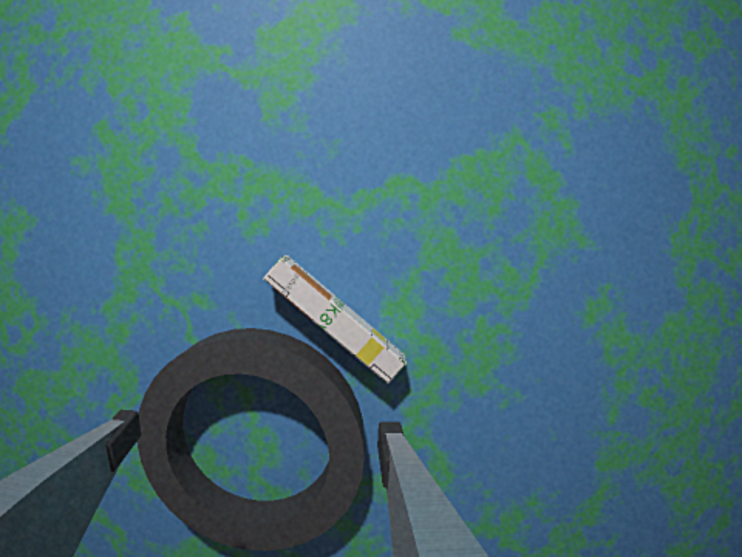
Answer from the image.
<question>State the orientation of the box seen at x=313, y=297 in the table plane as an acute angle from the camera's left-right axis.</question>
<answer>Around 41°</answer>
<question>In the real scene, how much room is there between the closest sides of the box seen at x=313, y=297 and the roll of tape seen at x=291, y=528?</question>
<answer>Around 0.5 inches</answer>
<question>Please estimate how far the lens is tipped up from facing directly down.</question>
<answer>Around 6°</answer>
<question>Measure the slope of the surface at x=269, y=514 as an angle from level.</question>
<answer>Around 90°</answer>
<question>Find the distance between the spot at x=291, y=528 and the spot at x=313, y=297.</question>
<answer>Around 4.3 inches</answer>
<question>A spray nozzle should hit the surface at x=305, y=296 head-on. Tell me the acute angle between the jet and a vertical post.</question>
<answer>Around 0°</answer>
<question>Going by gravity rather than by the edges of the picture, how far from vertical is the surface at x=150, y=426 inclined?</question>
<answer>Around 90°</answer>
